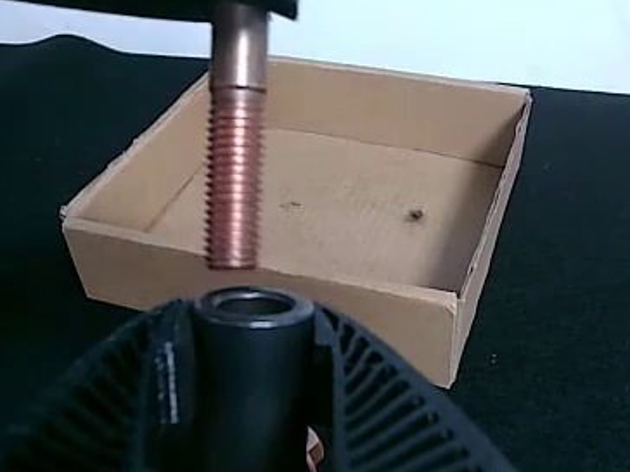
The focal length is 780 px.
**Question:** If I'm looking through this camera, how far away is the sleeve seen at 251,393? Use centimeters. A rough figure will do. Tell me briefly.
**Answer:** It's about 12 cm away.

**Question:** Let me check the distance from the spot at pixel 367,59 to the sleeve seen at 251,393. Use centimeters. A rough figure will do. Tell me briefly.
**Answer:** The distance is about 37 cm.

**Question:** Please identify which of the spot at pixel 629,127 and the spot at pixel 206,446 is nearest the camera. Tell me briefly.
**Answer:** The spot at pixel 206,446.

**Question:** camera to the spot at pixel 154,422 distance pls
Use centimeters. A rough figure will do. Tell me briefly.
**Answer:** The depth is 10 cm.

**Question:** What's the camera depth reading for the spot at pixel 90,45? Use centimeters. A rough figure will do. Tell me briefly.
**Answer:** It's roughly 51 cm from the lens.

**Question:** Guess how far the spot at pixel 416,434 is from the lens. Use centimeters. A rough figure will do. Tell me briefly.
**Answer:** About 10 cm from the camera.

